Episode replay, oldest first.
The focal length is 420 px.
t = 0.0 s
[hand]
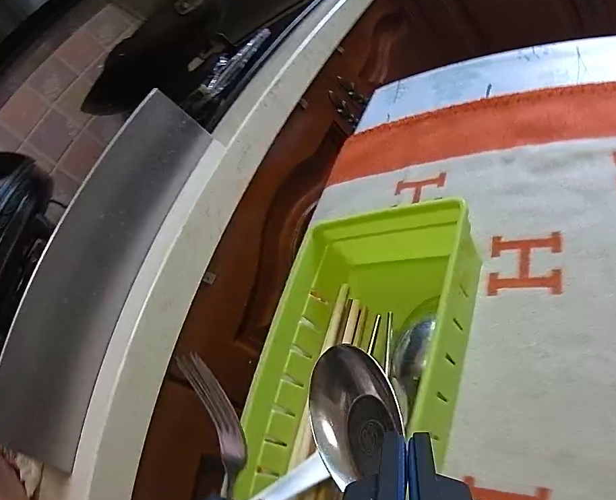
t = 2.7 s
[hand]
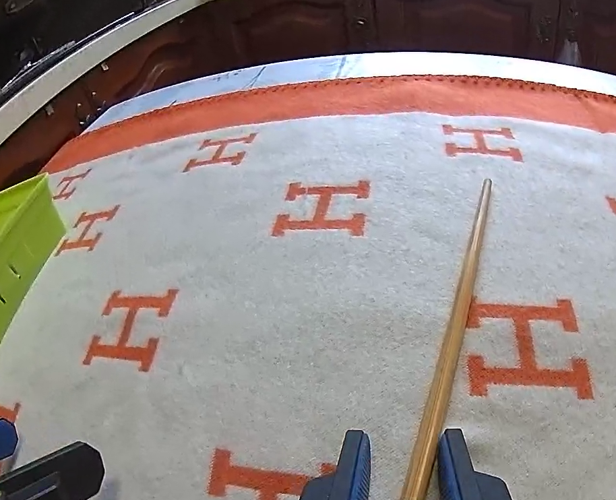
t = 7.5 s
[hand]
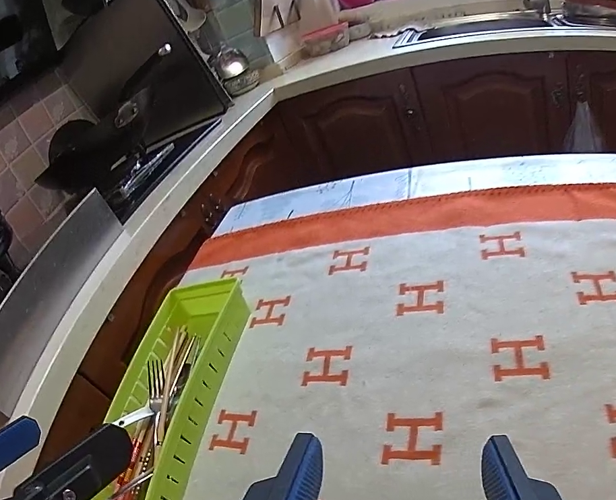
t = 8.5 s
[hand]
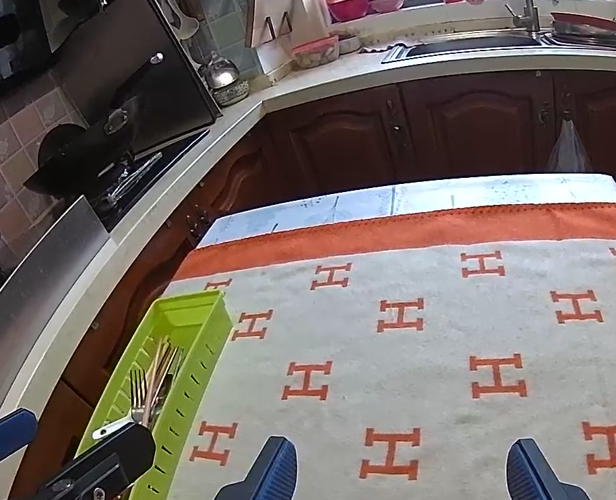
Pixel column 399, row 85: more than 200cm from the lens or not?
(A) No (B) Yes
(A)

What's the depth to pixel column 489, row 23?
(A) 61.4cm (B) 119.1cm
(B)

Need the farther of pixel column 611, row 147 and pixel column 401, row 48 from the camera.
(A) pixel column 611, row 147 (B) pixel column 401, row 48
(B)

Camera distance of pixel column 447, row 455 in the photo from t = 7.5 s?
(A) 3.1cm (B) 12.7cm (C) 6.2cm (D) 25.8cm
(D)

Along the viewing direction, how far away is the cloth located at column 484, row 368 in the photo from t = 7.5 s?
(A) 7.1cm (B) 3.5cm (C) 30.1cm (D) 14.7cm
(C)

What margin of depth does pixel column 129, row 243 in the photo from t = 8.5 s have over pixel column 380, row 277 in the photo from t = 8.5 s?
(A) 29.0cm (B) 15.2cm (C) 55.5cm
(B)

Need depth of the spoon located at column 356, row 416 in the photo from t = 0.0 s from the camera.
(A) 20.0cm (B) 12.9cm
(B)

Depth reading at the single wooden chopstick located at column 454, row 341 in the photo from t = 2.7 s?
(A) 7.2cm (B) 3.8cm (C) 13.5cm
(C)

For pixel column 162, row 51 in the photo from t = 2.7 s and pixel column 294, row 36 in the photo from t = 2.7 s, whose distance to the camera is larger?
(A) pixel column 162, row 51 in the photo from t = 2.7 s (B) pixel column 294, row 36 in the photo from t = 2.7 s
(B)

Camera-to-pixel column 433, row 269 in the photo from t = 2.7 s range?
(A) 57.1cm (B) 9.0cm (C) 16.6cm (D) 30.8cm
(C)

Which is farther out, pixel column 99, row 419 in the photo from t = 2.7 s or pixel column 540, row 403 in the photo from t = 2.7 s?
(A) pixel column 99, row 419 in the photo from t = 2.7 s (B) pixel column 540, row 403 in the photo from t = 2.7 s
(A)

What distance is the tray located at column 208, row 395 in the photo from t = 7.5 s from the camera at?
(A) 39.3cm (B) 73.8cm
(A)

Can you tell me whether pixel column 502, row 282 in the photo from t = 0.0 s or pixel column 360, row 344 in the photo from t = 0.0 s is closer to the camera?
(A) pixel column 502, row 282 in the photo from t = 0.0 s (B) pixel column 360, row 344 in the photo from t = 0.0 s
(A)

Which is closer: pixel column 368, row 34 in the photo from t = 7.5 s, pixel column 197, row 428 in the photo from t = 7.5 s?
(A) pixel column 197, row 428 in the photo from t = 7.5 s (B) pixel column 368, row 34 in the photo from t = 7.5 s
(A)

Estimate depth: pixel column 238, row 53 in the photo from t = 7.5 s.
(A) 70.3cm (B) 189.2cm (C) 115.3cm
(C)

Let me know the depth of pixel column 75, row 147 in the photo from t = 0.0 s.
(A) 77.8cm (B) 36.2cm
(A)

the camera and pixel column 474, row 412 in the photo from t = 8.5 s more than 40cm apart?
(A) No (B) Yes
(A)

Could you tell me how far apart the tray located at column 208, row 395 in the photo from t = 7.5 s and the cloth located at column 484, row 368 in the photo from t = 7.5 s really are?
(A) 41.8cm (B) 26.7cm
(B)

